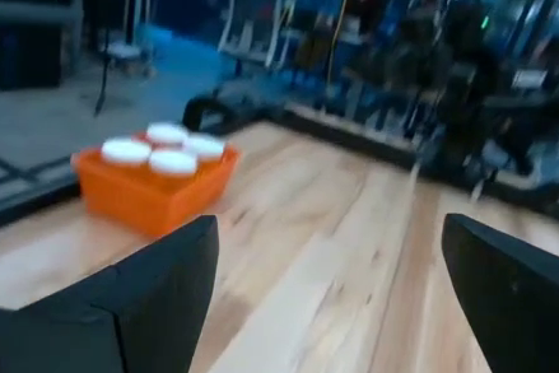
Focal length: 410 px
Question: How much does the wrist need to advance for the fingertips to be even with the orange basket near (148, 201)?
Answer: ~24.5 centimeters.

Question: Would moving the gripper 40 centimeters in its pointing direction leave it still before the white cap near (171, 163)?
Answer: No.

Question: What direction, left or right, puts the gripper in line with the white cap near (171, 163)?
Answer: Left.

Question: How far should the hand move laterally to line up with the orange basket near (148, 201)?
Answer: 14.7 centimeters left.

